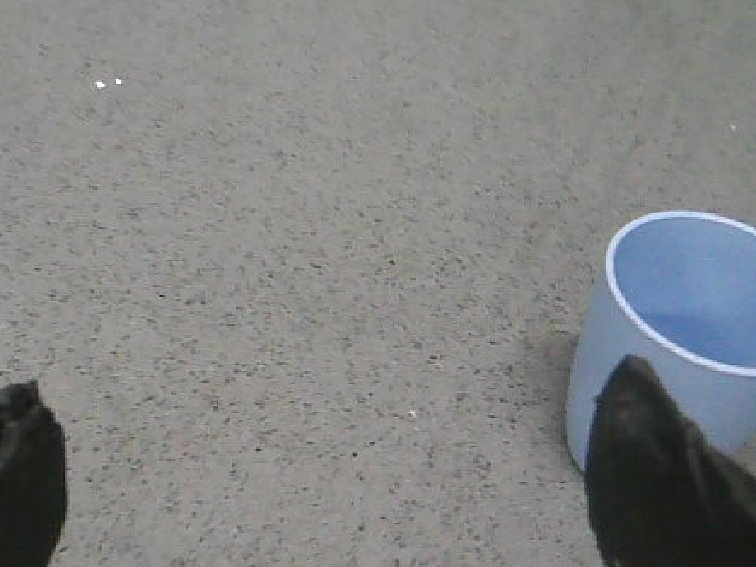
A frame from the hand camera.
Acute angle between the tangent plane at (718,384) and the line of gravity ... 4 deg
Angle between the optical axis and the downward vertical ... 44 deg
